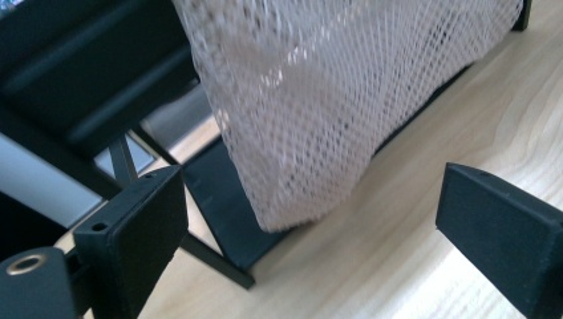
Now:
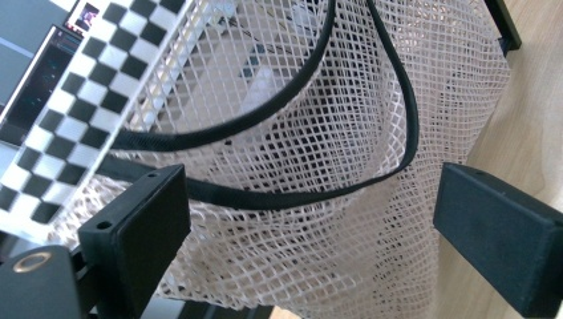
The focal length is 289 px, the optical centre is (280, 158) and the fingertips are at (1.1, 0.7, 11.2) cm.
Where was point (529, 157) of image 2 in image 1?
[489, 119]
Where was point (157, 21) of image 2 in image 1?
out of view
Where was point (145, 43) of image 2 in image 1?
out of view
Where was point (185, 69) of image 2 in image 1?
out of view
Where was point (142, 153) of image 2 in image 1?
out of view
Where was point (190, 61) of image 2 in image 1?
out of view
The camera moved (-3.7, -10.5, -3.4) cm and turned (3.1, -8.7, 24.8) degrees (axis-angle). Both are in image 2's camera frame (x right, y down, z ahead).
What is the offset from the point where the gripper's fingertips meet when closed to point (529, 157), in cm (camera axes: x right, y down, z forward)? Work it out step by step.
Same point in image 1: (489, 119)
Lens distortion: small
Without the rotation = (489, 119) rotated by (-3.1, 8.7, -24.8) degrees = (521, 27)
Parallax in y = 27 - 157 = -130 px
Pixels from centre = 27 - 158 = -131 px
Depth = (focal length * move down - pixels from centre * move ahead) / parallax = (289 * (-10.5) - (-131) * (-3.4)) / (-130) = (-3034.5 - 445.4) / (-130) = -3479.9 / (-130) = 26.8 cm
Right of the camera ≈ 23.4 cm
Down from the camera ≈ -0.1 cm
Offset = (right, down, depth) - fingertips = (23.4, -0.1, 26.8) - (1.1, 0.7, 11.2) = (22.3, -0.8, 15.6) cm
Between the fingers? no
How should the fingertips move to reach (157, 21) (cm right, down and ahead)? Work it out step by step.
Same point in image 1: out of view, so can't triangulate
Depth ≈ 11.9 cm
Right of the camera = (x - centre x) * depth / focal length = (157 - 280) * 11.9 / 289 = -5.1 cm
Down from the camera = (y - centre y) * depth / focal length = (21 - 158) * 11.9 / 289 = -5.6 cm
Offset = (right, down, depth) - fingertips = (-5.1, -5.6, 11.9) - (1.1, 0.7, 11.2) = (-6.2, -6.3, 0.7) cm
Between the fingers? no
